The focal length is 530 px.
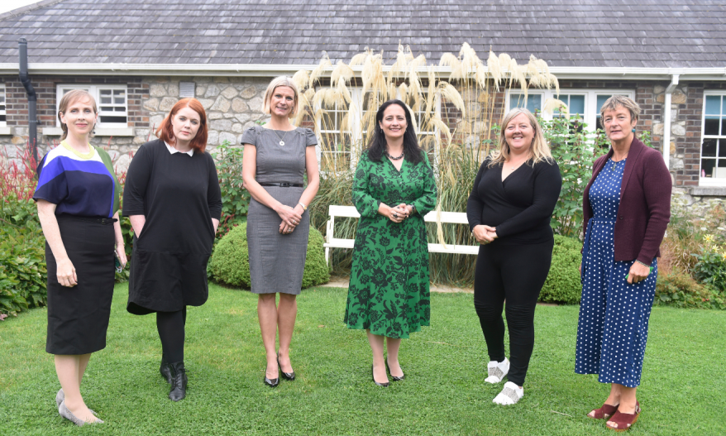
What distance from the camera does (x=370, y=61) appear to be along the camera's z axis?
622cm

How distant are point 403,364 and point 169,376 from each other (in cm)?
158

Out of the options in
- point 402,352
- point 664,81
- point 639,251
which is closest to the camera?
point 639,251

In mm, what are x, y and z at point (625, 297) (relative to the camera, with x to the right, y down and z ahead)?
(1370, 413, 2771)

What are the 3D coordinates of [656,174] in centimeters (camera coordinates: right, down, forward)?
(148, -22, 266)

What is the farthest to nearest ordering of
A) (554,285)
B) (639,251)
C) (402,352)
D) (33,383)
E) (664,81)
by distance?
(664,81), (554,285), (402,352), (33,383), (639,251)

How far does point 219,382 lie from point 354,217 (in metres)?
3.19

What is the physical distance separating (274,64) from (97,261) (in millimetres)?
6670

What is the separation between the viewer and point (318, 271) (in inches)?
238

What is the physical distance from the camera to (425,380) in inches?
137

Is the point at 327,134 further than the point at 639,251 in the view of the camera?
Yes

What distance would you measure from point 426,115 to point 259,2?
6036 millimetres

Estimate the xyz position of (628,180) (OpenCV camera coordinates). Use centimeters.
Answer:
(138, -19, 274)

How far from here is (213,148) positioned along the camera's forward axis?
8.64 m

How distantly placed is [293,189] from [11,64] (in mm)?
8027

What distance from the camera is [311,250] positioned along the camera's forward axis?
6.09m

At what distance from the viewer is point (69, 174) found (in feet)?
8.18

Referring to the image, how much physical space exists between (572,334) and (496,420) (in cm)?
202

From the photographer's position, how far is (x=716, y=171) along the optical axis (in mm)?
8833

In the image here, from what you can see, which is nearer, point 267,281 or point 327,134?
point 267,281

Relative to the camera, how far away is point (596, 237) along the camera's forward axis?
2.91 meters

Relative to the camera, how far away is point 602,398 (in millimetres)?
3250

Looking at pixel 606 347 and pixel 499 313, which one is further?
pixel 499 313
